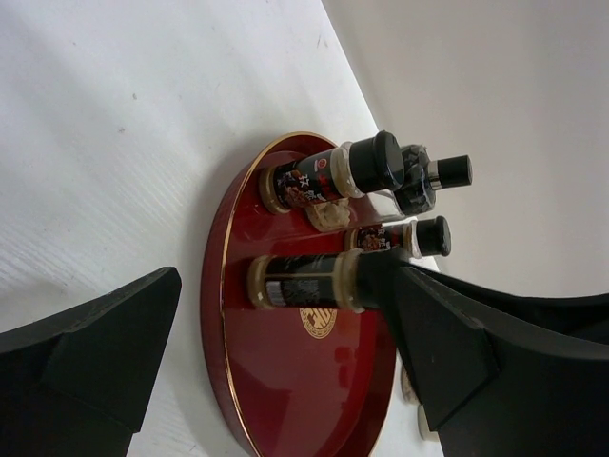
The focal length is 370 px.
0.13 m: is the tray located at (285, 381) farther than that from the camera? Yes.
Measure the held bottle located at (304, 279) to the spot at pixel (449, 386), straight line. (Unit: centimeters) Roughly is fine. About 14 cm.
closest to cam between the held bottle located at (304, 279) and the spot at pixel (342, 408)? The held bottle located at (304, 279).
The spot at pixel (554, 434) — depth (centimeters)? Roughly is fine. About 6 cm.
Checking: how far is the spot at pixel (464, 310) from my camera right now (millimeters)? About 94 mm.
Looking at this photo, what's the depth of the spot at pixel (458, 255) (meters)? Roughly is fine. About 0.79 m.
